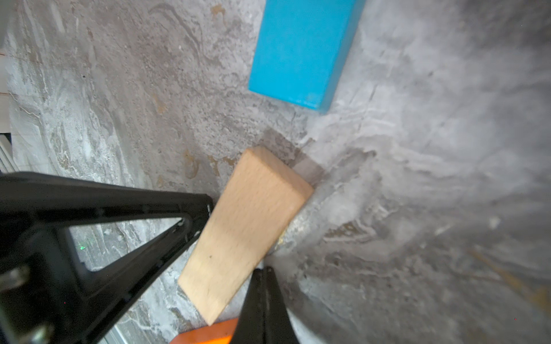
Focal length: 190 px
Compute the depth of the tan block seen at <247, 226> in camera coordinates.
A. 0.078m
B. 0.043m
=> A.
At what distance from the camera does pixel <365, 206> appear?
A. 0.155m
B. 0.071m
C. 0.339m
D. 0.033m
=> B.
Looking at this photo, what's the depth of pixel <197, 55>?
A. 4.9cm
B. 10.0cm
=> B.
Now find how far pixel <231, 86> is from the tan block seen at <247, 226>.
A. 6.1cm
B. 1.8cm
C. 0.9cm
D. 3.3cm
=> A.
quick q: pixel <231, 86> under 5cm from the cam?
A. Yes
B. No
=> B.
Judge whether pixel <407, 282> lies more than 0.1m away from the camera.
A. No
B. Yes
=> A.
